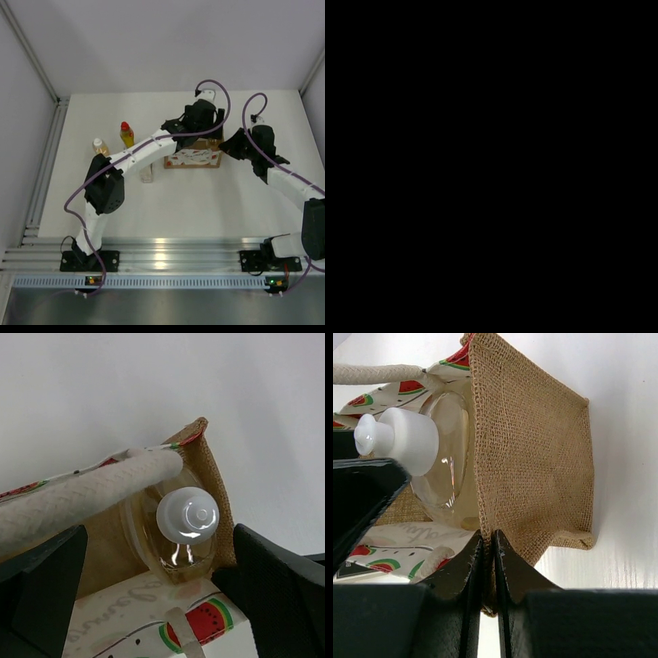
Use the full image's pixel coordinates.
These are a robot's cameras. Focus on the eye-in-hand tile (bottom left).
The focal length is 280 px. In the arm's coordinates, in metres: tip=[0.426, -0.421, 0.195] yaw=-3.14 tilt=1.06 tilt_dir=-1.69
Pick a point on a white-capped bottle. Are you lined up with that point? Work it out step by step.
White-capped bottle: at (186, 515)
Where the gripper would land if lowered straight down: (150, 533)
Error right in the picture ≈ 0.011 m
Error up in the picture ≈ 0.008 m
Picture right, in the arm's axes = (cos(yaw), sin(yaw)) = (cos(-3.14), sin(-3.14)) = (-1.000, -0.002)
Picture up, in the arm's axes = (-sin(yaw), cos(yaw)) = (0.002, -1.000)
Move = error right × picture right + error up × picture up = 0.011 × (-1.000, -0.002) + 0.008 × (0.002, -1.000) = (-0.011, -0.008) m
Goal = tip + move = (0.426, -0.421) + (-0.011, -0.008) = (0.415, -0.429) m
Distance to move = √((-0.011)² + (-0.008)²) = 0.014 m
Lined up (within 0.02 m)? 0.014 < 0.02, so yes
